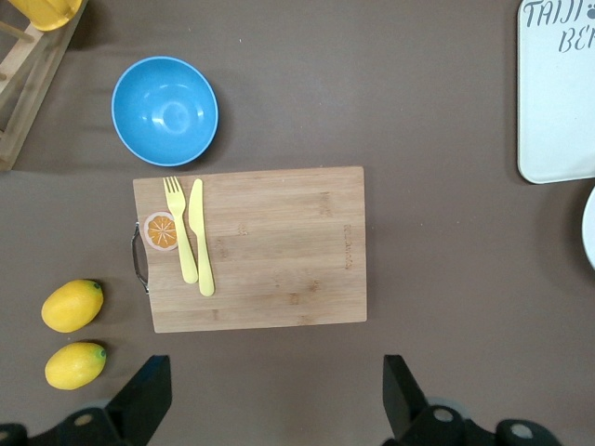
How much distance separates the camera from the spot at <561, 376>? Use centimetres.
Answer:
It's about 58.8 centimetres away.
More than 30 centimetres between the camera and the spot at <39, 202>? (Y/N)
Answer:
Y
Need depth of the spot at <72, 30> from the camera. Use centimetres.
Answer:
Approximately 47.3 centimetres.
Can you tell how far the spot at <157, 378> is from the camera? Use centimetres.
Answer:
13.7 centimetres, roughly.
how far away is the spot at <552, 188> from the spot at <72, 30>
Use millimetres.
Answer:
Approximately 710 millimetres.
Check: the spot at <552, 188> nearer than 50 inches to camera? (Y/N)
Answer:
Y
